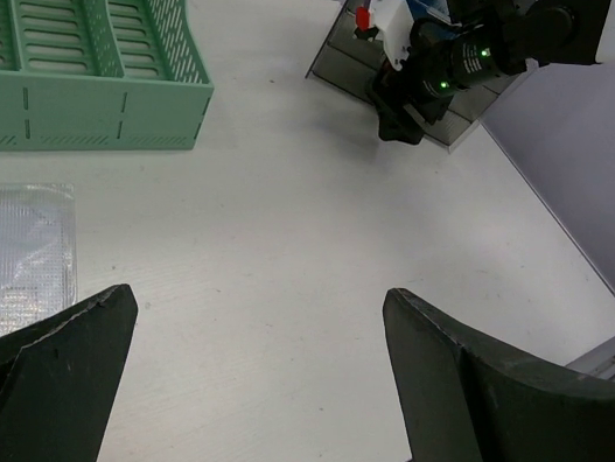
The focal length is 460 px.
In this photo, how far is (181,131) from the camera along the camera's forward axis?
0.468 meters

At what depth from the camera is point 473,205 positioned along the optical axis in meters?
0.671

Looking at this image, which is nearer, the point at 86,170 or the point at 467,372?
the point at 467,372

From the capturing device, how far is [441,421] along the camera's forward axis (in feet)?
0.328

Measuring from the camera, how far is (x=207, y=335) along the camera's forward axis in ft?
1.278

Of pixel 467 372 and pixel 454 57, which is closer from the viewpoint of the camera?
pixel 467 372

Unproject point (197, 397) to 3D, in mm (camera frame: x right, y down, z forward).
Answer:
(-88, 134, 358)

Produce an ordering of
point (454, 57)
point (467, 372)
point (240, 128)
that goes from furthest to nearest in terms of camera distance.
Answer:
point (240, 128), point (454, 57), point (467, 372)

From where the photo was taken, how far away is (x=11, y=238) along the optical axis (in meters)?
0.359

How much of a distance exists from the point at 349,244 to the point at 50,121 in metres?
0.325

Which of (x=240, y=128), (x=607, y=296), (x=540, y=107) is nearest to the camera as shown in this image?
(x=240, y=128)

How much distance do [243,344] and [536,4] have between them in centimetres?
39.7

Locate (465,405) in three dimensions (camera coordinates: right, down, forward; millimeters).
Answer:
(30, 33, 88)

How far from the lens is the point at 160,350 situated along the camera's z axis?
0.365m

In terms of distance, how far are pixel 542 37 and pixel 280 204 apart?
0.289 m

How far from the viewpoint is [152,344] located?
1.196ft

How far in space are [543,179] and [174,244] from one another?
67.2 cm

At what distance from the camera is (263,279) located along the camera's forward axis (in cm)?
44.7

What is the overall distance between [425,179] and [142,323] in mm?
441

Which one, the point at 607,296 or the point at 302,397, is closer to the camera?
the point at 302,397

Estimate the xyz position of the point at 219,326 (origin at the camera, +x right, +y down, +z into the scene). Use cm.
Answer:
(-7.8, 8.4, 40.0)

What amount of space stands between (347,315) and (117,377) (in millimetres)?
351

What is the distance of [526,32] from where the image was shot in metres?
0.428
